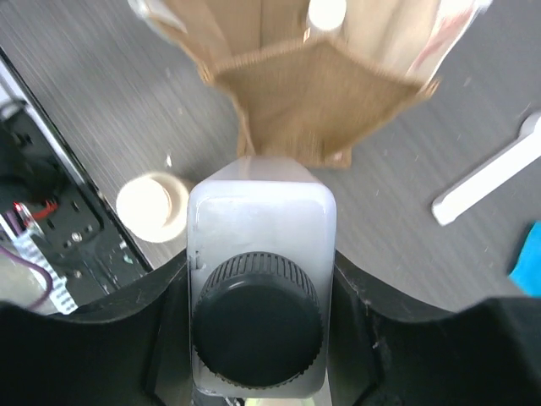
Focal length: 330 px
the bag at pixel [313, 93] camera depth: 27.0 centimeters
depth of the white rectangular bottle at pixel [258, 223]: 10.0 centimeters
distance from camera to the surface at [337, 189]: 44.3 centimeters
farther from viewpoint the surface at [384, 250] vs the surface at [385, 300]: The surface at [384, 250]
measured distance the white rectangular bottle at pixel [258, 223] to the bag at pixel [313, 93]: 20.1 centimeters
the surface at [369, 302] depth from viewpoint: 7.8 centimeters
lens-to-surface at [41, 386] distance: 4.8 centimeters
